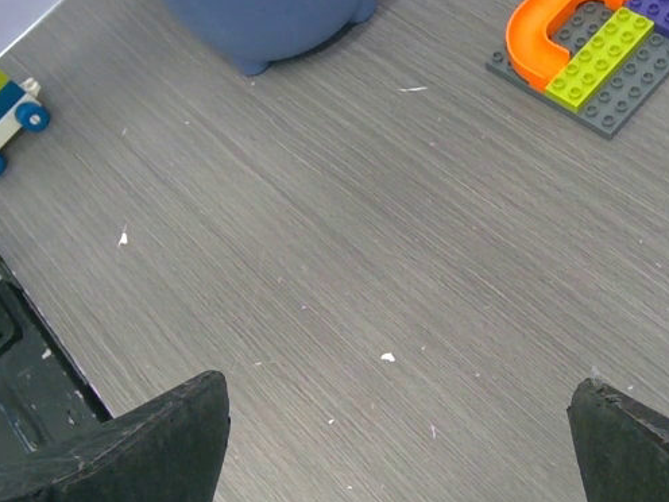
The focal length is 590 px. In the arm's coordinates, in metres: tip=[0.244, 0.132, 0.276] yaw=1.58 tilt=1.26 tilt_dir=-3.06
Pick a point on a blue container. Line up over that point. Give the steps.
Blue container: at (263, 24)
Going straight down, the gripper lands at: (481, 487)
Error right in the picture: about -0.160 m
Error up in the picture: about 0.369 m
Picture right, in the arm's axes = (cos(yaw), sin(yaw)) = (cos(1.58), sin(1.58)) = (-0.009, 1.000)
Picture up, in the arm's axes = (-sin(yaw), cos(yaw)) = (-1.000, -0.009)
Move = error right * picture right + error up * picture up = -0.160 * (-0.009, 1.000) + 0.369 * (-1.000, -0.009) = (-0.368, -0.163) m
New position = tip + move = (0.244, 0.132) + (-0.368, -0.163) = (-0.124, -0.031) m
Distance to move = sqrt((-0.368)^2 + (-0.163)^2) = 0.402 m
Lined up before the move (within 0.02 m)? 0.402 >= 0.02, so no
